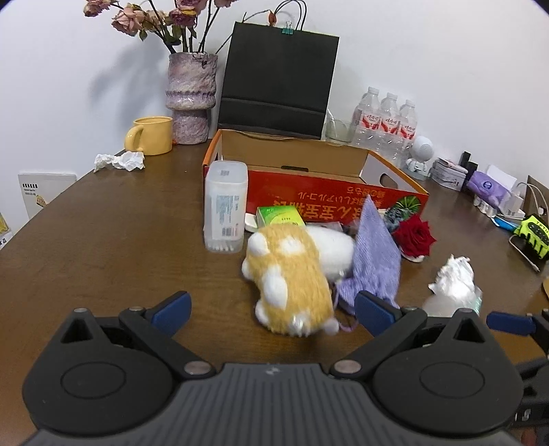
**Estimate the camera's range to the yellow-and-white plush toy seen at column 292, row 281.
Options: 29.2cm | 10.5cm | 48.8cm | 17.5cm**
17.5cm

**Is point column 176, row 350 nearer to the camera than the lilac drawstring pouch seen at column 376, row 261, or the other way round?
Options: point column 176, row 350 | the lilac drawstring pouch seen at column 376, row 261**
point column 176, row 350

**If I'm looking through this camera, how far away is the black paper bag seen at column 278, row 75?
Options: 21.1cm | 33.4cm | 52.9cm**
52.9cm

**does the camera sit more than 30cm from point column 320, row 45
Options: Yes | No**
Yes

